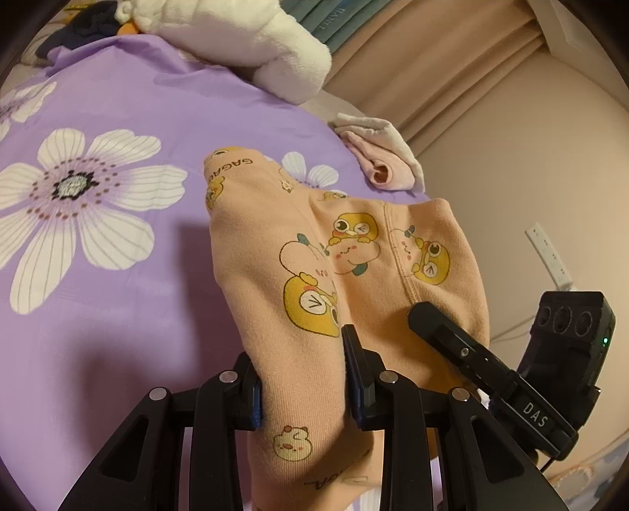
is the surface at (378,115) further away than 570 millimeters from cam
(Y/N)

Y

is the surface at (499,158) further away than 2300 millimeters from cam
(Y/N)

N

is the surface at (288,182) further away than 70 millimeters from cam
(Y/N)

Y

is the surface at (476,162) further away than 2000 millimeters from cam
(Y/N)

N

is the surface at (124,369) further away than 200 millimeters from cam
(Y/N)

N

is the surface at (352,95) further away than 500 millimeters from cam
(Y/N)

Y

